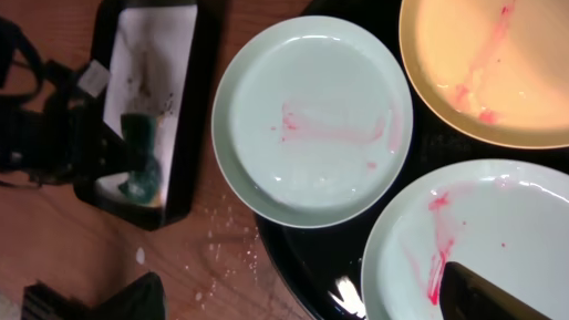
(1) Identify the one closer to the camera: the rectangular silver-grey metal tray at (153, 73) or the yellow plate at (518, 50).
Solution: the yellow plate
